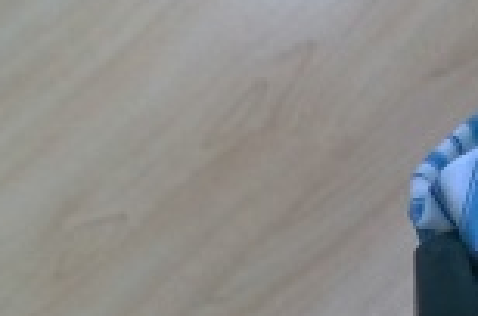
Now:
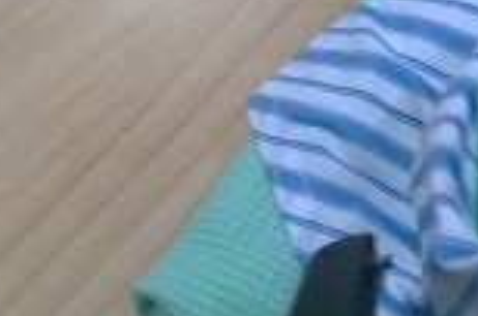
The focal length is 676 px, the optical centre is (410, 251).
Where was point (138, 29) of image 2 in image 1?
out of view
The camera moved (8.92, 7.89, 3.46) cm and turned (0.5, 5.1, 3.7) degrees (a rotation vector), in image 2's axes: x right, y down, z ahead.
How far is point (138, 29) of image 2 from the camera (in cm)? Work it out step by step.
Same point in image 1: out of view, so can't triangulate
Depth by eye: about 18.5 cm
